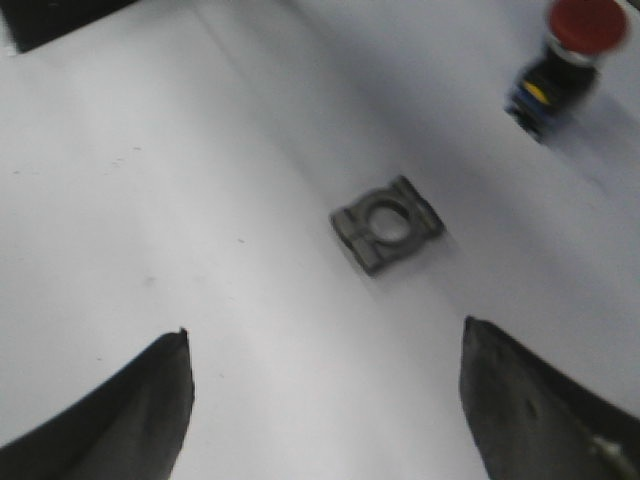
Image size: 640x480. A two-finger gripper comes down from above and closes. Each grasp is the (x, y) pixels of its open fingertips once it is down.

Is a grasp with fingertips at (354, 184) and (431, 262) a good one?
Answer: Yes

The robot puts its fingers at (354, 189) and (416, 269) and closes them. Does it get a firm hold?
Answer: Yes

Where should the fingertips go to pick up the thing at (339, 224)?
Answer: [[332, 260], [437, 194]]

